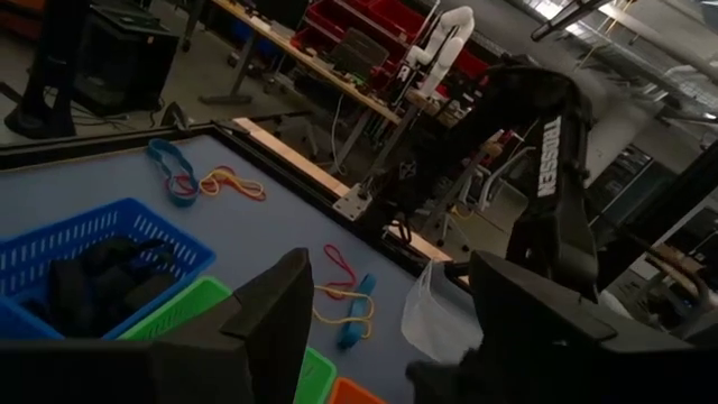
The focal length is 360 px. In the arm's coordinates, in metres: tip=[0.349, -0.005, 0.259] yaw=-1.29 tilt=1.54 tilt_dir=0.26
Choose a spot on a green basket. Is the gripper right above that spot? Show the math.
Green basket: at (205, 292)
Going straight down, the gripper lands: below the image
Error right in the image: about -0.054 m
Error up in the image: about 0.194 m
Image right, in the arm's axes = (cos(yaw), sin(yaw)) = (cos(-1.29), sin(-1.29)) = (0.277, -0.961)
Image up, in the arm's axes = (-sin(yaw), cos(yaw)) = (0.961, 0.277)
Move = error right * image right + error up * image up = -0.054 * (0.277, -0.961) + 0.194 * (0.961, 0.277) = (0.171, 0.106) m
Goal = tip + move = (0.349, -0.005) + (0.171, 0.106) = (0.520, 0.101) m
Distance to move = sqrt(0.171^2 + 0.106^2) = 0.201 m
Lined up (within 0.02 m)? 0.201 >= 0.02, so no
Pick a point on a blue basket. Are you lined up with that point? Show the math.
Blue basket: at (123, 218)
Going straight down, the gripper lands: below the image
Error right in the image: about -0.164 m
Error up in the image: about 0.243 m
Image right, in the arm's axes = (cos(yaw), sin(yaw)) = (cos(-1.29), sin(-1.29)) = (0.277, -0.961)
Image up, in the arm's axes = (-sin(yaw), cos(yaw)) = (0.961, 0.277)
Move = error right * image right + error up * image up = -0.164 * (0.277, -0.961) + 0.243 * (0.961, 0.277) = (0.188, 0.225) m
Goal = tip + move = (0.349, -0.005) + (0.188, 0.225) = (0.537, 0.220) m
Distance to move = sqrt(0.188^2 + 0.225^2) = 0.293 m
Lined up (within 0.02 m)? 0.293 >= 0.02, so no
